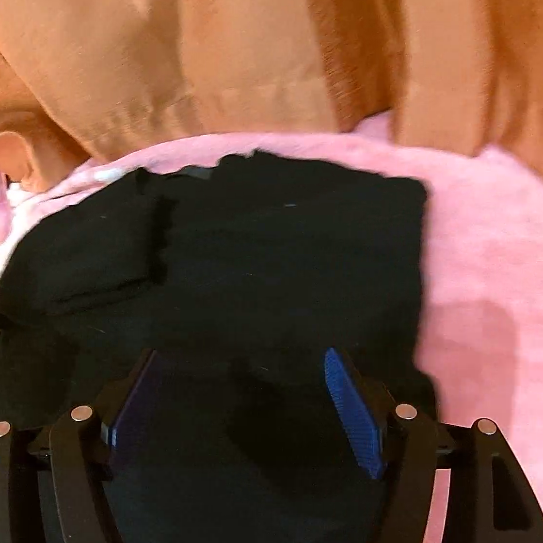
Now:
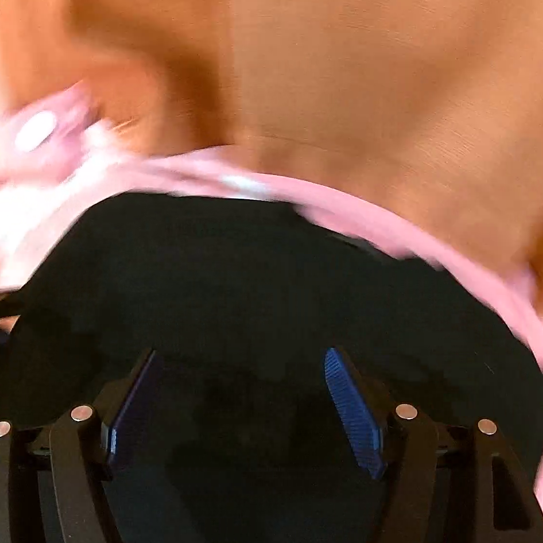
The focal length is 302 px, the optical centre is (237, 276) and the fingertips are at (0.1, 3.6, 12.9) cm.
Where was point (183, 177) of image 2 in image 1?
[75, 190]
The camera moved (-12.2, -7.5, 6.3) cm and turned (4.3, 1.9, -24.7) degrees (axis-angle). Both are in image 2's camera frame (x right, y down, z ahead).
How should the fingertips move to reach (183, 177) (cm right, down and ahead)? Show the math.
Same point in image 1: (75, 190)
Lens distortion: too large to triangulate
Depth by eye ≈ 31.5 cm
Right of the camera ≈ -6.0 cm
Down from the camera ≈ -10.9 cm
Offset = (right, down, depth) − fingertips = (-6.0, -10.9, 31.5) − (0.1, 3.6, 12.9) = (-6.1, -14.5, 18.6) cm
Would the fingertips close on that exact spot? no
